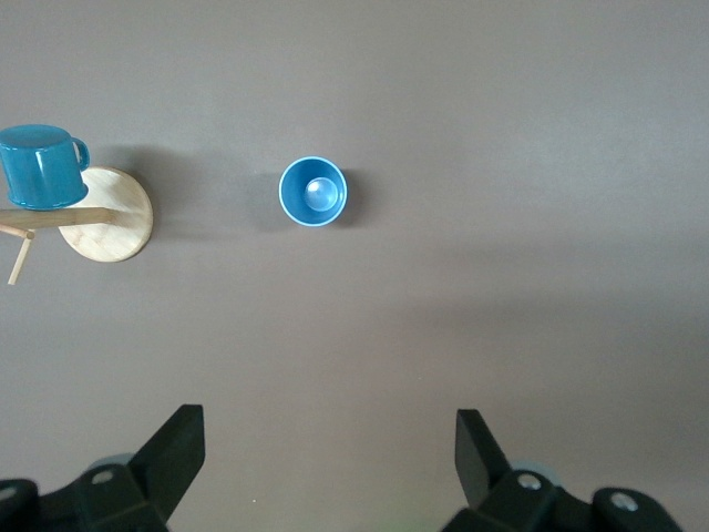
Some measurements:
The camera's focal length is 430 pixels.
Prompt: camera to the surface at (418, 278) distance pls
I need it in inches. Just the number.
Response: 24.1

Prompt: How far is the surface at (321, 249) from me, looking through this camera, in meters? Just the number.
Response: 0.605

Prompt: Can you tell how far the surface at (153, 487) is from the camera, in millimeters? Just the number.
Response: 115

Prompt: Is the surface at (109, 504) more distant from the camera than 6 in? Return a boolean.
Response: False

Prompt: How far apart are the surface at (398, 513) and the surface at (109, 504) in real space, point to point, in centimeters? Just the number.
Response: 67.7

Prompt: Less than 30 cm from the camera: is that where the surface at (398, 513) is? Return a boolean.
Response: False

